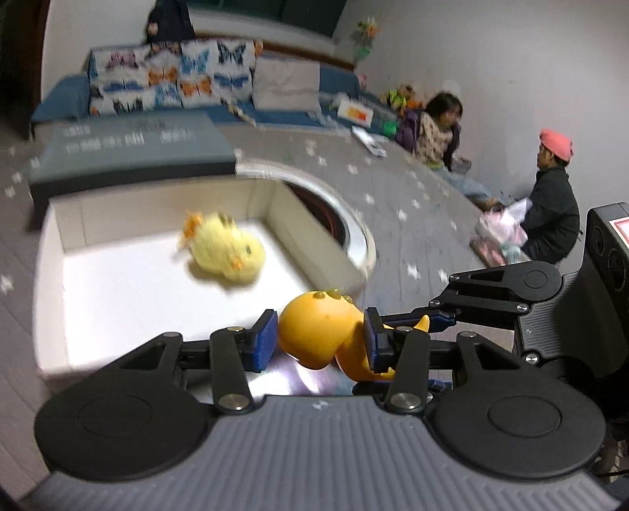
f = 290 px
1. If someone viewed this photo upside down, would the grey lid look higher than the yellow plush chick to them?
no
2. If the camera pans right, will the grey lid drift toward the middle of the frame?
no
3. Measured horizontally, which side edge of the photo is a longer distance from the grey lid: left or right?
right
